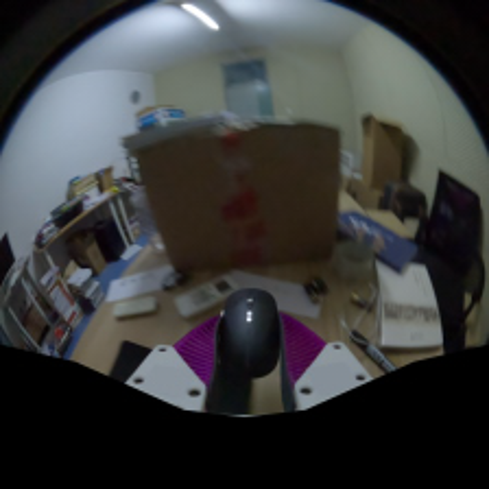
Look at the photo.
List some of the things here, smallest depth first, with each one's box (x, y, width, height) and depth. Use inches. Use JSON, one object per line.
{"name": "purple ribbed mat", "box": [175, 312, 150, 74], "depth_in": 3.9}
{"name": "cardboard box", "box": [129, 122, 212, 149], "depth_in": 13.8}
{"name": "white paper sheet", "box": [229, 271, 92, 48], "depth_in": 14.1}
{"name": "white remote control", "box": [114, 297, 43, 22], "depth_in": 14.3}
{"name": "white remote control", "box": [175, 275, 63, 44], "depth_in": 14.6}
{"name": "blue book", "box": [338, 212, 79, 61], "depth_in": 15.2}
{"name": "white paper sheet", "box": [107, 266, 68, 35], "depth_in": 16.9}
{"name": "cardboard box", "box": [362, 116, 42, 74], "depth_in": 50.6}
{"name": "cardboard box", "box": [347, 179, 37, 31], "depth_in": 67.9}
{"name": "cardboard box", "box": [96, 166, 18, 26], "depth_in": 73.6}
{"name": "white paper sheet", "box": [120, 244, 22, 16], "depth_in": 82.9}

